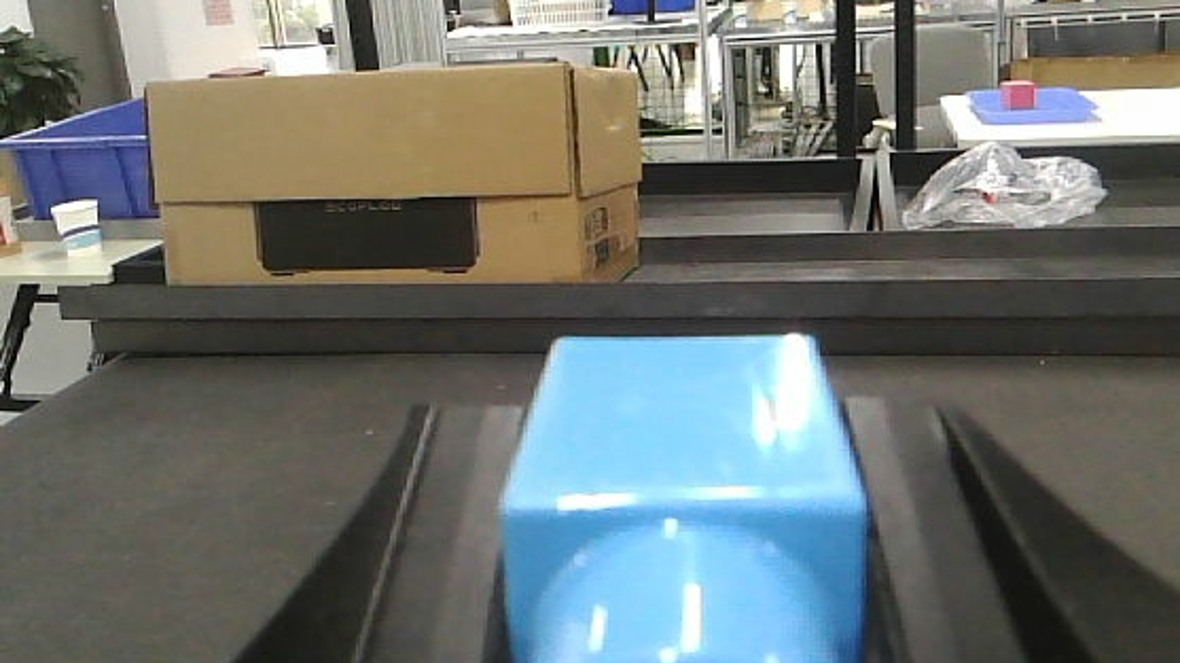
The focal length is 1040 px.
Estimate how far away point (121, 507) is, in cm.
80.6
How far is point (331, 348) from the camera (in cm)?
107.5
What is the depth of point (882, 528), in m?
0.090
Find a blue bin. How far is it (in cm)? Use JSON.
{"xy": [92, 155], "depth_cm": 170.0}
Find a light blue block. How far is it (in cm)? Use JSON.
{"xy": [685, 500], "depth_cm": 8.5}
